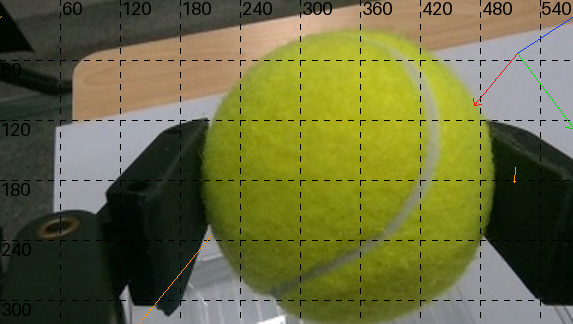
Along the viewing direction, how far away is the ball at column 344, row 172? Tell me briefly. 7.6 cm.
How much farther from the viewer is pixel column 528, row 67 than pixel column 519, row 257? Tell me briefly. Around 22.6 cm, I think.
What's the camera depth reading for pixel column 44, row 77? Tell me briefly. It's 117.0 cm away.
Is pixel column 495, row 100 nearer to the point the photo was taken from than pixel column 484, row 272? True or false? False.
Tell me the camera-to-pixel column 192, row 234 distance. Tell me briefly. It's 9.4 cm away.
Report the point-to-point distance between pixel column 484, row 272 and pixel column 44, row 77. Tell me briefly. Estimated: 128.2 cm.
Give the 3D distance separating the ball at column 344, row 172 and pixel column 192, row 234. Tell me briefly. The distance is about 4.1 cm.
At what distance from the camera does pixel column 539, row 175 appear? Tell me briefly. Somewhere near 7.9 cm.
